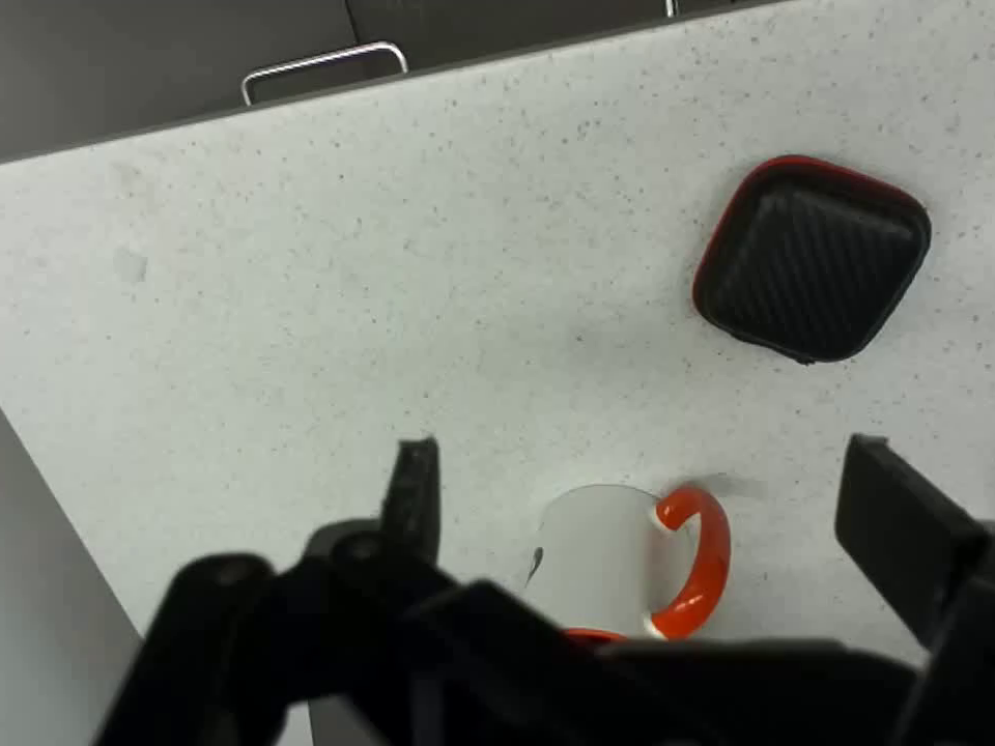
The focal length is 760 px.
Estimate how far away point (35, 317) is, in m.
0.430
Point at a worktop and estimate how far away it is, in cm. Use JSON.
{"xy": [289, 342], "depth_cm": 39.8}
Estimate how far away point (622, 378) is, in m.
0.363
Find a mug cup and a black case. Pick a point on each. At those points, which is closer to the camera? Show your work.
Mug cup: at (601, 550), depth ≈ 35.6 cm
Black case: at (814, 265), depth ≈ 28.2 cm
Compare the depths: 28.2 < 35.6
Answer: black case
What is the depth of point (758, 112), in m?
0.288
